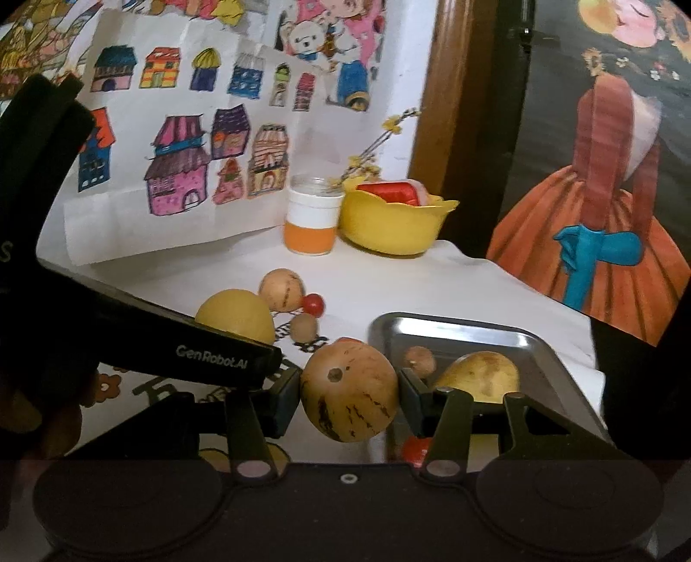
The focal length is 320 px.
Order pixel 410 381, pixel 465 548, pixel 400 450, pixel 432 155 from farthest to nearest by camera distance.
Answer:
pixel 432 155
pixel 400 450
pixel 410 381
pixel 465 548

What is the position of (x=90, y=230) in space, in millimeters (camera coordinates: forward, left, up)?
(237, 254, 67)

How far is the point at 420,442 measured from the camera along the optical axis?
0.598 ft

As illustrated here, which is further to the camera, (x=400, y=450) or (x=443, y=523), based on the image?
(x=400, y=450)

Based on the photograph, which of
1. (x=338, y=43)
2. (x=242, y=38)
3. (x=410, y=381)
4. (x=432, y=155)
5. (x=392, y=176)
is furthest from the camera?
(x=392, y=176)

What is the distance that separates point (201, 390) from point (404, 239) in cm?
37.2

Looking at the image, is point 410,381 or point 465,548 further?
point 410,381

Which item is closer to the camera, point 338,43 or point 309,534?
point 309,534

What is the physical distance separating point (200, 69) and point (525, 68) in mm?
750

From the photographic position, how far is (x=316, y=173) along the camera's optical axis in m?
0.501

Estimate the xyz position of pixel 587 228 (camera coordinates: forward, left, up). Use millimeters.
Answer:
(626, -591, 175)

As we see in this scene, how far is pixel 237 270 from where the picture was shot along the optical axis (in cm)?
39.1

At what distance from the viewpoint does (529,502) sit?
0.041 m

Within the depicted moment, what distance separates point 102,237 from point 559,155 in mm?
885

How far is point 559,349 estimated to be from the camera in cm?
34.9

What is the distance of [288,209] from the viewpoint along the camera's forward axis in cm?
45.0

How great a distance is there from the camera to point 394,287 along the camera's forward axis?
1.388 ft

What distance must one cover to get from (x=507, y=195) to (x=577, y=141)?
0.804ft

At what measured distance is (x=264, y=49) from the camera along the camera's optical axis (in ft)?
1.000

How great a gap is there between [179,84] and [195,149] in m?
0.079

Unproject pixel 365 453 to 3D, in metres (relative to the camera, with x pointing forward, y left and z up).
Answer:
(0.191, -0.011, -0.099)

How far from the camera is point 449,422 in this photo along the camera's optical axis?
0.245 ft

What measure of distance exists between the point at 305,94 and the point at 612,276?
2.647 ft
